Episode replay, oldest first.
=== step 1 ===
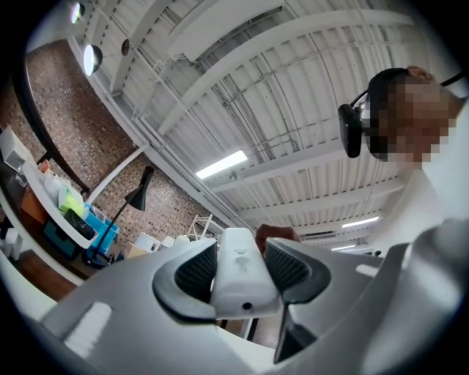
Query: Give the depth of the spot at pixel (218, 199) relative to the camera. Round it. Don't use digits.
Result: Three hundred one centimetres.
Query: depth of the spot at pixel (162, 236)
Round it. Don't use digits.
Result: Two hundred three centimetres.
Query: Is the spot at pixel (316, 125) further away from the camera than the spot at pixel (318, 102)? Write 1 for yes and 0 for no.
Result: 1
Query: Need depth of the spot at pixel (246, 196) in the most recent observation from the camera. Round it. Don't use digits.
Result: Three hundred twenty-eight centimetres.
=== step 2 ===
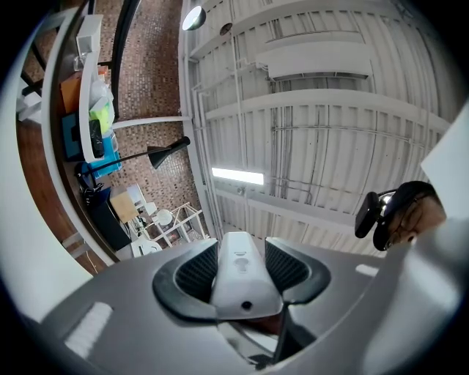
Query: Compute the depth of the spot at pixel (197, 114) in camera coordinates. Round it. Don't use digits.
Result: Two hundred twenty-seven centimetres.
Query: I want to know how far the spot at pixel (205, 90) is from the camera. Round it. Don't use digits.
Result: Two hundred six centimetres.
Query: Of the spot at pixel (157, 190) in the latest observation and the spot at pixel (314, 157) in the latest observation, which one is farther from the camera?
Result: The spot at pixel (157, 190) in the latest observation.
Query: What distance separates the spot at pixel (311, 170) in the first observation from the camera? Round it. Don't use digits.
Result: Two hundred twelve centimetres.
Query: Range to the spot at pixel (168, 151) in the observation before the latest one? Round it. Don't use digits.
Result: Two hundred twenty-six centimetres.
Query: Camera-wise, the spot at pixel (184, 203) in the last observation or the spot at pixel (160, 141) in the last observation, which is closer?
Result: The spot at pixel (160, 141) in the last observation.
